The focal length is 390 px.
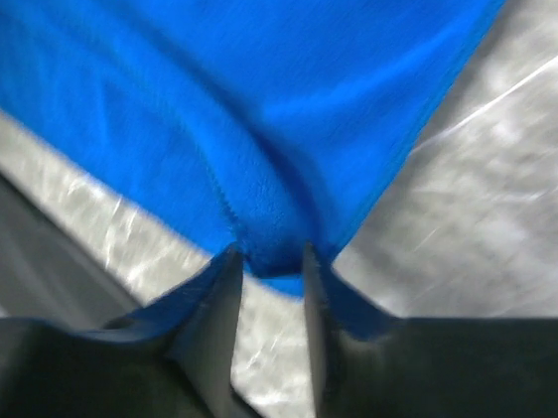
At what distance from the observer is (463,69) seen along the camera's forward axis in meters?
0.142

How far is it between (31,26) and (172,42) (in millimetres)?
113

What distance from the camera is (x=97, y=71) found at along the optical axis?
22.2cm

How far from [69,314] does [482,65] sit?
1.041ft

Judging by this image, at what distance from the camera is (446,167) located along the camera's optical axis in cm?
15.4

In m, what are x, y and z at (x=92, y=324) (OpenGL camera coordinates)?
(-0.139, -0.086, -0.293)

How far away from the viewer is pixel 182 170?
215mm

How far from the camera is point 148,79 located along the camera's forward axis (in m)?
0.191

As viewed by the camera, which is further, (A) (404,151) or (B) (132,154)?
(B) (132,154)

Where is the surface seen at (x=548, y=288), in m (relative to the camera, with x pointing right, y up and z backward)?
(0.105, -0.031, -0.149)

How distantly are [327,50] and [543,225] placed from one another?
108 millimetres

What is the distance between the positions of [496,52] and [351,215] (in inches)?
3.26

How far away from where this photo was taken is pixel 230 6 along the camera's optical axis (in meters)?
0.169

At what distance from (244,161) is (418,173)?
7.4cm

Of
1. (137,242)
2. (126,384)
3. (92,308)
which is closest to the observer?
(126,384)

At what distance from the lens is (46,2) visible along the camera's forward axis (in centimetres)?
22.1

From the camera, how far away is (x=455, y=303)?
0.168 meters

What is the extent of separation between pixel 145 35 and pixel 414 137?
0.139 m

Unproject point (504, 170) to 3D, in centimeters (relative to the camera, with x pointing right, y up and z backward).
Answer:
(8.6, 1.5, -14.5)

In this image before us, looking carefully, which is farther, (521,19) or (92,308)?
(92,308)

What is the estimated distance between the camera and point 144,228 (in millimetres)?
243

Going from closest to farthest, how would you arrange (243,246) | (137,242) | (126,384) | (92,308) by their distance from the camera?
(126,384), (243,246), (137,242), (92,308)
